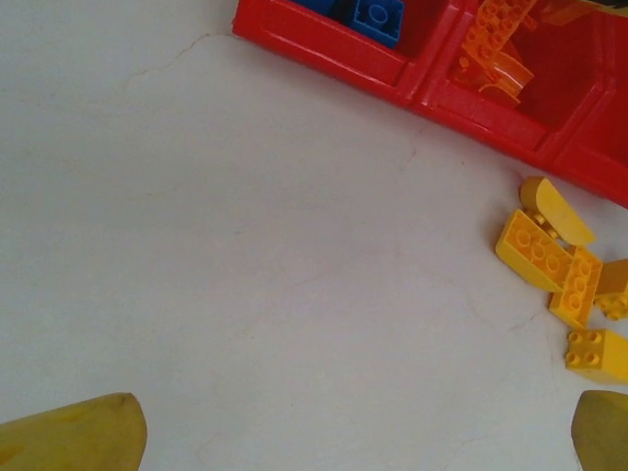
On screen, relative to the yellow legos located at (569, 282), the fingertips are lower.
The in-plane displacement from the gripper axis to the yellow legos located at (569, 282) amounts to 17.1cm to the right and 9.6cm down.
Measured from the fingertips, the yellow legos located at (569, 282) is 30.3cm away.
